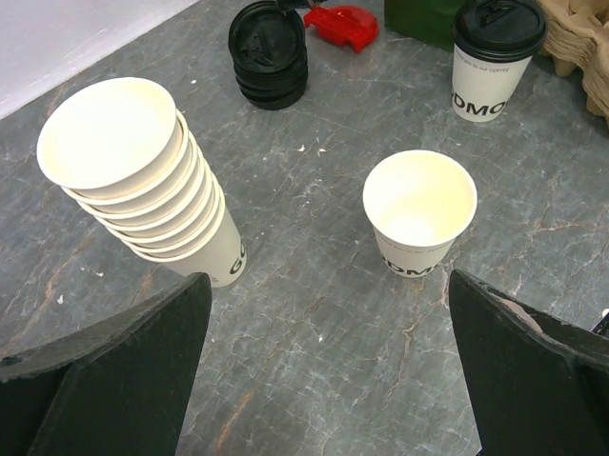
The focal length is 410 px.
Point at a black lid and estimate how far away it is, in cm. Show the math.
Pixel: (499, 25)
Opposite edges: (453, 30), (545, 30)
Size in pixels = 545 - 453 = 92 px
Actual size ≈ 8.5 cm
Depth = focal length · actual size / size in pixels = 410 · 8.5 / 92 = 37.9 cm
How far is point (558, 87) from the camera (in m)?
0.498
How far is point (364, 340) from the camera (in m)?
0.390
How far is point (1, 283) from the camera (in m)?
0.461
